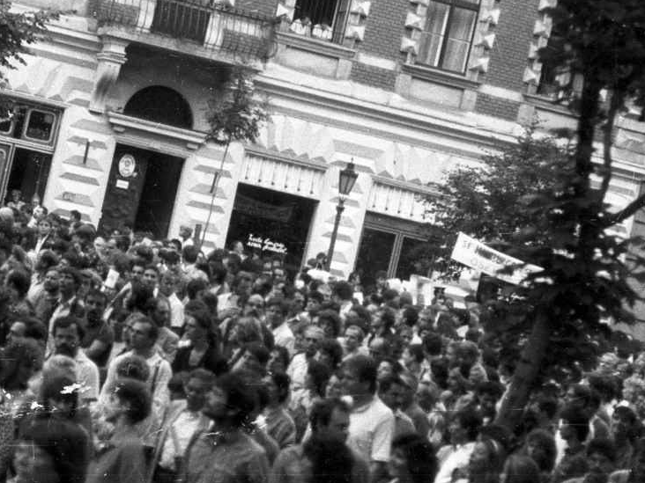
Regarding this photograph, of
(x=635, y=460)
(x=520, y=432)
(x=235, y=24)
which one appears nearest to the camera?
(x=235, y=24)

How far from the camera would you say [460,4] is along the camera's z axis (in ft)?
20.6

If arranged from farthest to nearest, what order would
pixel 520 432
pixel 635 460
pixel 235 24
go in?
pixel 635 460 > pixel 520 432 > pixel 235 24

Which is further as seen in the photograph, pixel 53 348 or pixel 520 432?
pixel 53 348

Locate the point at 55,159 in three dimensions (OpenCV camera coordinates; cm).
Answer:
(-106, -32, 663)

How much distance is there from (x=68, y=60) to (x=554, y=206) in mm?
2091

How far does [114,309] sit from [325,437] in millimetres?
6172

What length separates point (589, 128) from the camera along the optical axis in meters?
6.62

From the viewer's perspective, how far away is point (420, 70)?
6370 millimetres

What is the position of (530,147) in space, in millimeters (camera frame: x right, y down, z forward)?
(842, -381, 6740)

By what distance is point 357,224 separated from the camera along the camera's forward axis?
6683 mm

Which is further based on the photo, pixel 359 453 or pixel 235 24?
pixel 359 453

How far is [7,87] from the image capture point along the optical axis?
21.5ft

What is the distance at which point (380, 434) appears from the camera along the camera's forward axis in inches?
396

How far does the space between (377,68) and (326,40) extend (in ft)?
0.83

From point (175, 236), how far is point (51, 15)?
4.19ft

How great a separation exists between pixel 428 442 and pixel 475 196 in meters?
2.05

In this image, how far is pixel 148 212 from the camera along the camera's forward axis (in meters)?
6.64

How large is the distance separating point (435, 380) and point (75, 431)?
7.49 meters

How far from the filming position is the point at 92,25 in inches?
257

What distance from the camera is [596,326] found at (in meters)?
7.10

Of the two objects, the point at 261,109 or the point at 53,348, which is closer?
the point at 261,109

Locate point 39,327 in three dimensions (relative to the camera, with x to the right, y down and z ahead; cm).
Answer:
(-166, 51, 979)
